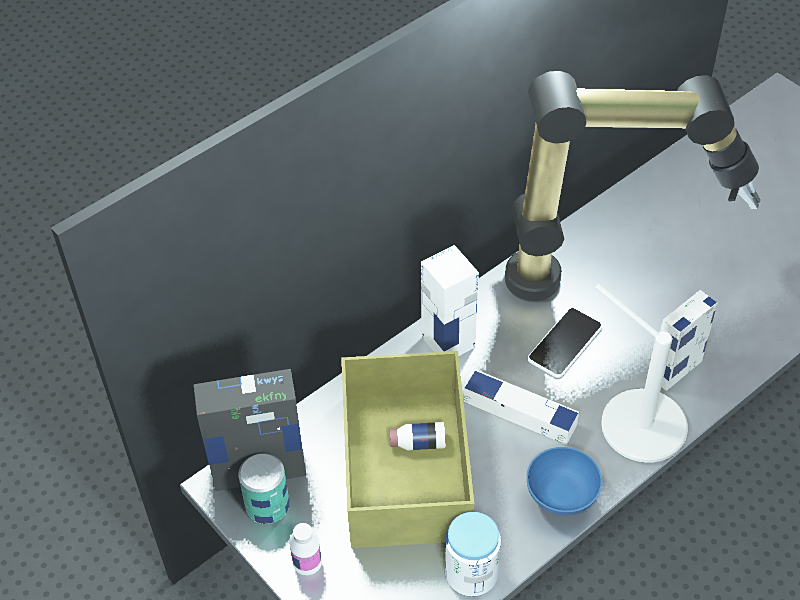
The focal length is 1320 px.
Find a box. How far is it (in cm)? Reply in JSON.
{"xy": [249, 424], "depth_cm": 210.5}
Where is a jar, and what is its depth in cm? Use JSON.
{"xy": [472, 554], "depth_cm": 200.8}
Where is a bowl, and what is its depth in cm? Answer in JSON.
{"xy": [564, 480], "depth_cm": 223.4}
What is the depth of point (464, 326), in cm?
234.7
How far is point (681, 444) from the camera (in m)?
2.265
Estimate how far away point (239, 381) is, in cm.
209.7
